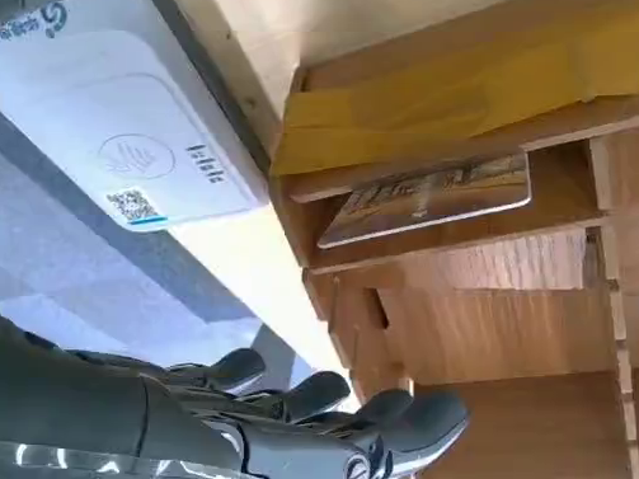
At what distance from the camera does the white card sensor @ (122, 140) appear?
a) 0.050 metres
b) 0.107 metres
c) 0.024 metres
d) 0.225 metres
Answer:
d
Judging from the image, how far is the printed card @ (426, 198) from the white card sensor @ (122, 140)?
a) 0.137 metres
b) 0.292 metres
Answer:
a
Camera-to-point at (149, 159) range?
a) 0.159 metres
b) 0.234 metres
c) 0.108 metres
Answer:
b
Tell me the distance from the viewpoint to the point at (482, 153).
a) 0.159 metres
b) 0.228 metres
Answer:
a
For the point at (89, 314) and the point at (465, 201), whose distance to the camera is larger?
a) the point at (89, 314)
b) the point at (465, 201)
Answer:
a
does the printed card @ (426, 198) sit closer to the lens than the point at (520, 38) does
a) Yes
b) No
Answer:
a
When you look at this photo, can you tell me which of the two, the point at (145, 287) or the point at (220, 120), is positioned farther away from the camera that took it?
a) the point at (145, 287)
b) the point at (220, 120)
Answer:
a
